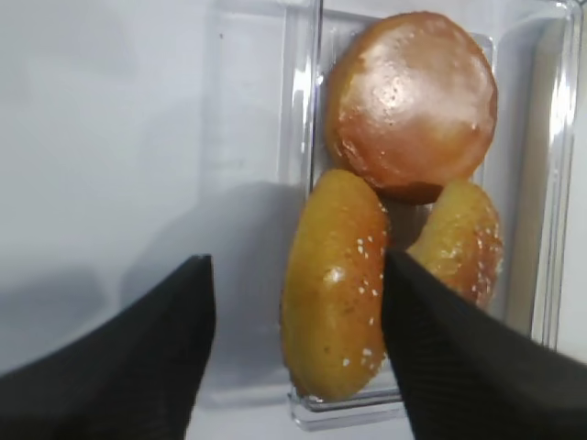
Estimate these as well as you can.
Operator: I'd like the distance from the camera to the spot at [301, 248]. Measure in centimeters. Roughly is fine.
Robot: It's 16 cm away.
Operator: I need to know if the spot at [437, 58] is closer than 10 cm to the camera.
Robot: nope
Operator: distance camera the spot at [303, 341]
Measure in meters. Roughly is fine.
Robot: The camera is 0.15 m from the spot at [303, 341].
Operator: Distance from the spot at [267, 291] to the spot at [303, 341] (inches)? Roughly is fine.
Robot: approx 3 in
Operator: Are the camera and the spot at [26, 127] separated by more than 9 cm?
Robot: yep
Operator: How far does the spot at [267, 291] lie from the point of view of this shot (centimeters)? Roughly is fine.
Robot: Approximately 23 cm.
